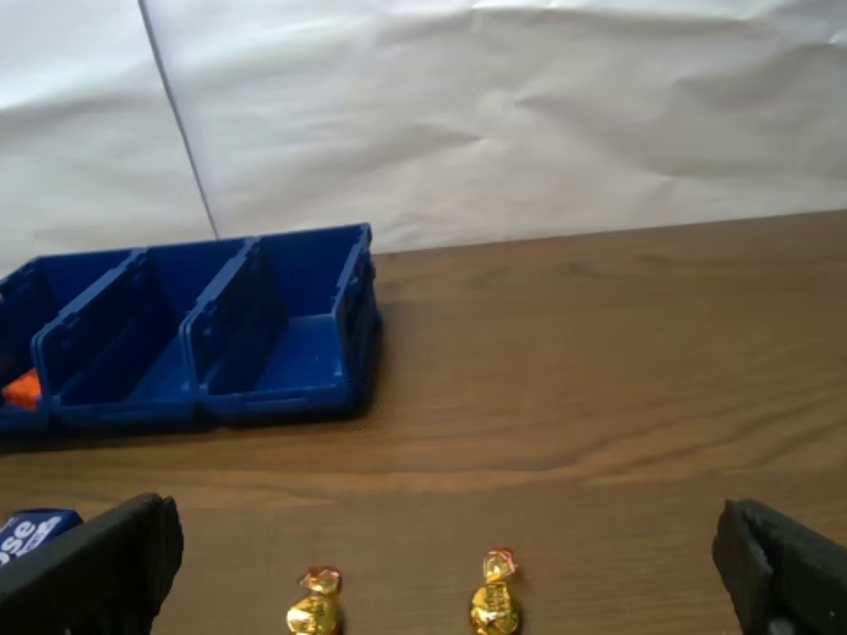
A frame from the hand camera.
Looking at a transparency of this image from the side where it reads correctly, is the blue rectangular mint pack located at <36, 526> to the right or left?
left
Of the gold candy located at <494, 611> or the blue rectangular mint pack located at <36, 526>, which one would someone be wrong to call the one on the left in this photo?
the gold candy
